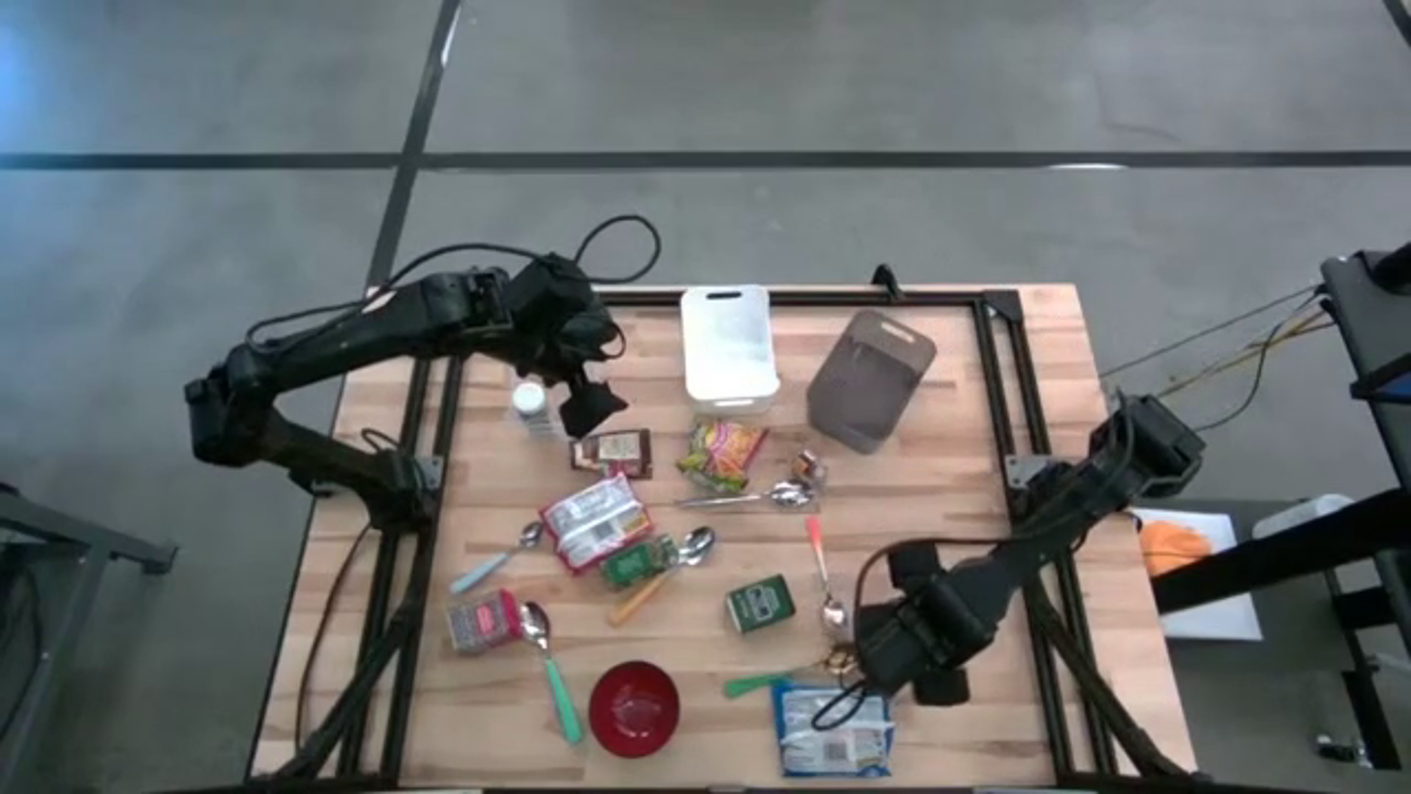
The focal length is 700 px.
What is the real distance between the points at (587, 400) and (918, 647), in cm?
42.6
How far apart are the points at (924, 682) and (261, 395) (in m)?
0.753
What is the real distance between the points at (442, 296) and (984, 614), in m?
0.587
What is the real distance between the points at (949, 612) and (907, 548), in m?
0.199
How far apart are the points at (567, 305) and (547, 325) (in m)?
0.034
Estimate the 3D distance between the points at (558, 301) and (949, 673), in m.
0.599
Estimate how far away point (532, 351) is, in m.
0.745
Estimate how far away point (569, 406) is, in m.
0.777
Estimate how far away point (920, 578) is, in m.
0.849
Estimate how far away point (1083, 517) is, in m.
0.629
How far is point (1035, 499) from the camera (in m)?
0.915
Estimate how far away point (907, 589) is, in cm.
85.3
